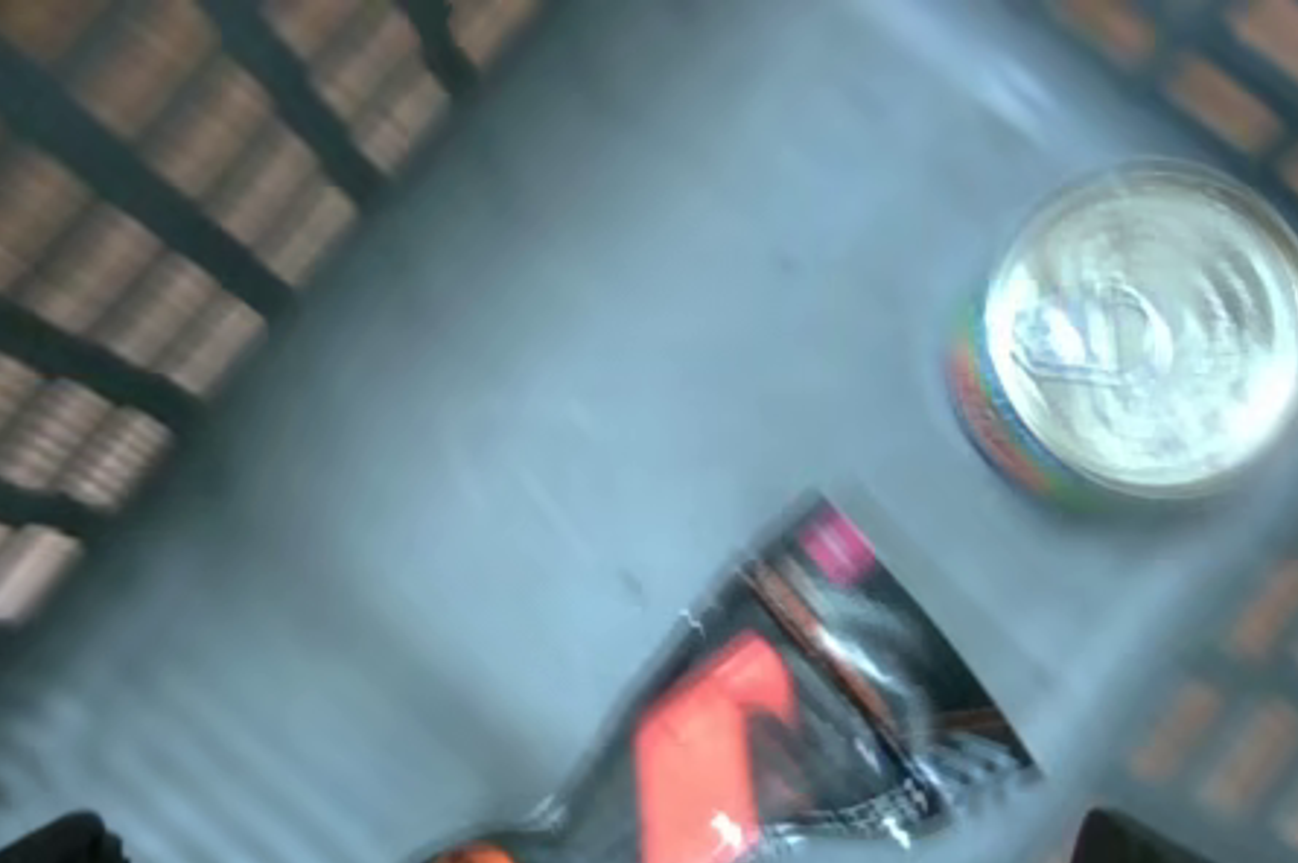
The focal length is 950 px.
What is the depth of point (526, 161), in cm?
25.1
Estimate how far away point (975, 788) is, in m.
0.235
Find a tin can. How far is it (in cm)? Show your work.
Position in the image: (1141, 354)
Edge pixels: (1012, 476), (1276, 212)
Apparent size = √((1276 - 1012)² + (476 - 212)²) = 373 px
Actual size ≈ 9.5 cm
Depth = focal length × actual size / apparent size = 950 × 9.5 / 373 = 24.2 cm
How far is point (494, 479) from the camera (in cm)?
24.9
